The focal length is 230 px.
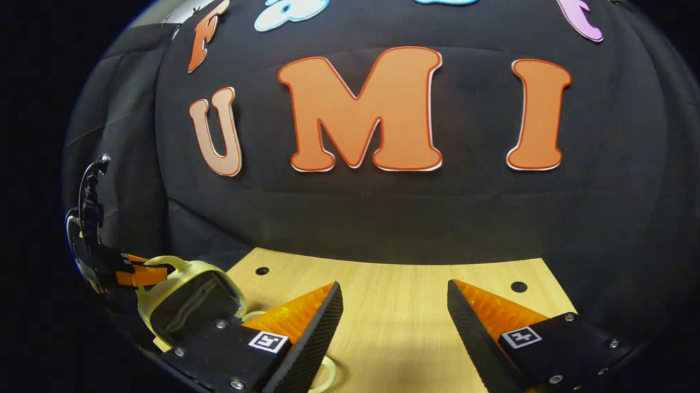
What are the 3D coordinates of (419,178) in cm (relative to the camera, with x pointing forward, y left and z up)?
(47.6, -15.2, 4.6)

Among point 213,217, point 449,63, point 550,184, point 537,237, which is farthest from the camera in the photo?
point 213,217

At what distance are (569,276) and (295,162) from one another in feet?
3.13

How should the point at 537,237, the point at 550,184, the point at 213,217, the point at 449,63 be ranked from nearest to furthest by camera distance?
1. the point at 449,63
2. the point at 550,184
3. the point at 537,237
4. the point at 213,217

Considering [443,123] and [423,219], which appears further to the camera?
[423,219]

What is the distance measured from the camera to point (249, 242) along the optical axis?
0.81m

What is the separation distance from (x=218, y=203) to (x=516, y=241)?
3.265 feet

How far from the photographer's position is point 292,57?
1.334ft

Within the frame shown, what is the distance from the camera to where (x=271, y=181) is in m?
0.60

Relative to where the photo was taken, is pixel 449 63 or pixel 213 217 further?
pixel 213 217

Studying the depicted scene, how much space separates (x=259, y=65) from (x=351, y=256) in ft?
2.21

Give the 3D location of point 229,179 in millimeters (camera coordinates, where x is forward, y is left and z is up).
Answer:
(658, 398, 58)

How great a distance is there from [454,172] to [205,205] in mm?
893

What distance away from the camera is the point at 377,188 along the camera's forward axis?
521 millimetres

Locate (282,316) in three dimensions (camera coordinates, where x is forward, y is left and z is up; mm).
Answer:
(109, 42, -78)

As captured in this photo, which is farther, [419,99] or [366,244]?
[366,244]

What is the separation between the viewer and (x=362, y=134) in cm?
45.6

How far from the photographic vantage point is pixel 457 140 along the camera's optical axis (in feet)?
1.33

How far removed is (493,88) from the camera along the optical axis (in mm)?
327

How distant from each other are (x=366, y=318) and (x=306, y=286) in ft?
0.74

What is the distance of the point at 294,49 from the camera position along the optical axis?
1.296 ft

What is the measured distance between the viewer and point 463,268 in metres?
0.59

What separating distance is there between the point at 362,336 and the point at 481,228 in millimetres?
429
